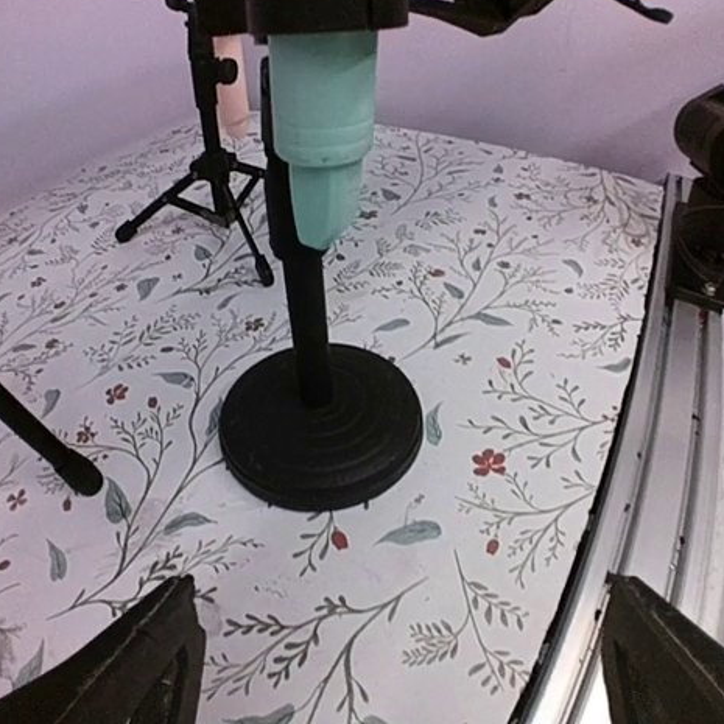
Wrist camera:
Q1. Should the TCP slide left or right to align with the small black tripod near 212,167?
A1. Looks like left.

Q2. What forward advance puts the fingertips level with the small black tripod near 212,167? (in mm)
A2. Estimated 370 millimeters.

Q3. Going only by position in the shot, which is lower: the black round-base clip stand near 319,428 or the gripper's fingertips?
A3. In the shot, the gripper's fingertips appear lower than the black round-base clip stand near 319,428.

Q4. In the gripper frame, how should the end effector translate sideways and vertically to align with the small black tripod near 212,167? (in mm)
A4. In the gripper's own frame, pointing the fingers straight at the small black tripod near 212,167 calls for a shift of 158 millimeters to the left and 44 millimeters up.

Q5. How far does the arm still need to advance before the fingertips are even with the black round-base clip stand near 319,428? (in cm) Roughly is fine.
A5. Something like 15 centimeters.

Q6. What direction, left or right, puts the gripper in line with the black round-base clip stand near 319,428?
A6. Left for the black round-base clip stand near 319,428.

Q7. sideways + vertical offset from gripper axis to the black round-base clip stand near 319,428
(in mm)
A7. It's 40 millimeters to the left and 62 millimeters down.

